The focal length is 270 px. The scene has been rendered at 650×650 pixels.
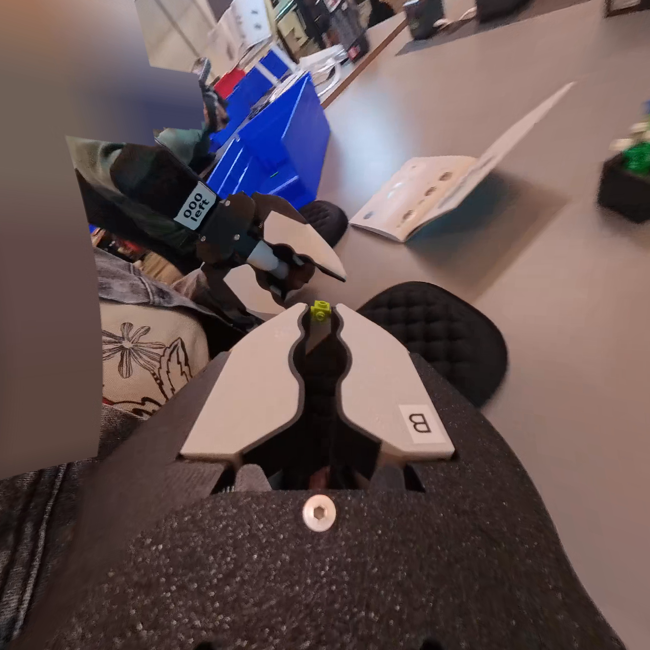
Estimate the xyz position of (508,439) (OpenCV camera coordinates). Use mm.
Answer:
(106, 66, 157)

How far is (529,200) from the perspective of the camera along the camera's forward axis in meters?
0.23

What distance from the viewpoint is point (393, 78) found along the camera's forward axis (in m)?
0.55

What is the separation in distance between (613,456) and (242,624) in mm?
179

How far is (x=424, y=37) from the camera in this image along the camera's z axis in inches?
22.01

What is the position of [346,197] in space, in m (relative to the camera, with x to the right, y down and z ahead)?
(0.032, -0.191, 0.408)

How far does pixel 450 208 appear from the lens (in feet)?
0.64

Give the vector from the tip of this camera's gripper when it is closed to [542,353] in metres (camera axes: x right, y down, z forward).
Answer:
(0.137, 0.026, 0.025)

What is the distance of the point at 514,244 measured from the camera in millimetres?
218

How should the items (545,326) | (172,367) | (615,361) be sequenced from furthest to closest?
1. (172,367)
2. (545,326)
3. (615,361)

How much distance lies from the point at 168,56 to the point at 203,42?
0.71 metres

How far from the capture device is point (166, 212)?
0.715 feet

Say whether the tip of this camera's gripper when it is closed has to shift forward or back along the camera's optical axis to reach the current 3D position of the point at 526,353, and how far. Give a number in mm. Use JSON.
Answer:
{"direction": "forward", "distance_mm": 30}

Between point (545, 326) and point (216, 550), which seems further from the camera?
point (545, 326)

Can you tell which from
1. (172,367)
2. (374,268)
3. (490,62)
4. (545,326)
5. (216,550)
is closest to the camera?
(216,550)

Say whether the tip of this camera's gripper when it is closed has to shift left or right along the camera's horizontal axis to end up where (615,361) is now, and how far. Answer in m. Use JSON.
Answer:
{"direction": "right", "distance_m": 0.161}

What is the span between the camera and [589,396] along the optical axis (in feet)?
0.48

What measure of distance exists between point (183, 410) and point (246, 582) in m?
0.04

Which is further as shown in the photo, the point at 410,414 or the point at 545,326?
the point at 545,326

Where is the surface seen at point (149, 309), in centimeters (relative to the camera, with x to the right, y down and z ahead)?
(-17.1, -1.5, 26.5)

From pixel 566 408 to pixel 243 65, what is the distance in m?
1.53

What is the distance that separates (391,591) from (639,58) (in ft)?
1.43

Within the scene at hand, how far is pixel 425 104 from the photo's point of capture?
42.0cm

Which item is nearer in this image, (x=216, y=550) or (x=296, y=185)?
(x=216, y=550)

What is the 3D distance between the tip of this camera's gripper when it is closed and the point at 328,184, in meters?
0.40

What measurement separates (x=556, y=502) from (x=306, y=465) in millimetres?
143

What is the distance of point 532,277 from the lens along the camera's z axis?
0.646 feet
